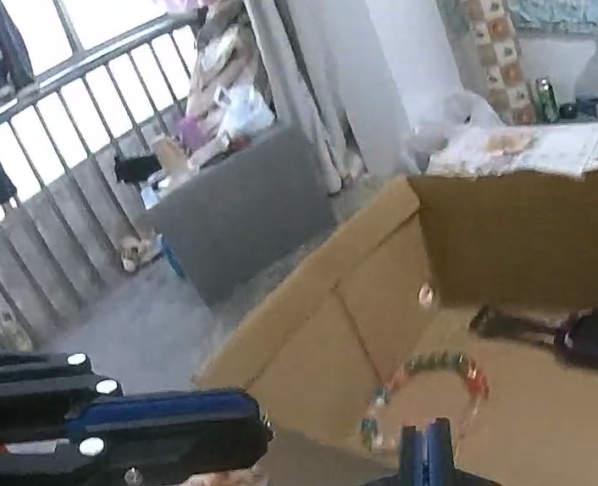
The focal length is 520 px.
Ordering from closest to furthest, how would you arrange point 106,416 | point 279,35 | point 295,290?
point 106,416
point 295,290
point 279,35

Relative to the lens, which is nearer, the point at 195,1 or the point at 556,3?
the point at 556,3

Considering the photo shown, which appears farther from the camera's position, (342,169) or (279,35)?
(342,169)

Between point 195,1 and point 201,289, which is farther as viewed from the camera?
point 195,1

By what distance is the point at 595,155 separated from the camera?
0.549 meters

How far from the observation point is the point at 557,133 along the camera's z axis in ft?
2.150

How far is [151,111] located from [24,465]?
9.415 feet

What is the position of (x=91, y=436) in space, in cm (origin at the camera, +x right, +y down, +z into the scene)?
(-6.1, 5.1, 13.2)

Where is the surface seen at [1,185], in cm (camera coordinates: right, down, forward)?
(-123.5, -27.1, 188.1)

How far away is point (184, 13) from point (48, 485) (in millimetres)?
2974

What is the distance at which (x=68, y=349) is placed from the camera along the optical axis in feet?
6.983

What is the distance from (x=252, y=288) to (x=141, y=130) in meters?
1.430

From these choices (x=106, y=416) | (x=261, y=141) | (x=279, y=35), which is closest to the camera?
(x=106, y=416)

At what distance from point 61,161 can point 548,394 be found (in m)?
2.573

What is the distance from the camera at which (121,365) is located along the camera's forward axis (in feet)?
5.758

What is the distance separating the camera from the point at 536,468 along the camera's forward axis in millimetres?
239

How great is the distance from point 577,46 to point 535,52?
187mm

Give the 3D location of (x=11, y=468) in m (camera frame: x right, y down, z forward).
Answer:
(-0.078, 0.053, 0.111)

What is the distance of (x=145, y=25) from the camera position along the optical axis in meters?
2.665

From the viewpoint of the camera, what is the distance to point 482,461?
0.263 m

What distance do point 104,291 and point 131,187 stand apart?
0.552 metres

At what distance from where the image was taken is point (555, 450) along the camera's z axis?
243mm

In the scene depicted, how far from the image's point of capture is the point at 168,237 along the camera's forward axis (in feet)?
5.597
